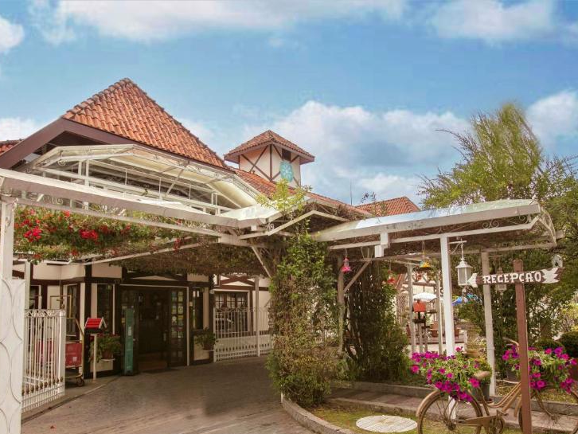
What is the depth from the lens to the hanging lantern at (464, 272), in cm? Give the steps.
Edges: (462, 255), (466, 286)
Physical size across the line of sight ≈ 36.9 cm
Apparent size = √((466 - 462)² + (286 - 255)²) = 31 px
Focal length ≈ 430 px
Distance = focal length × physical size / apparent size = 430 × 36.9 / 31 = 511.8 cm
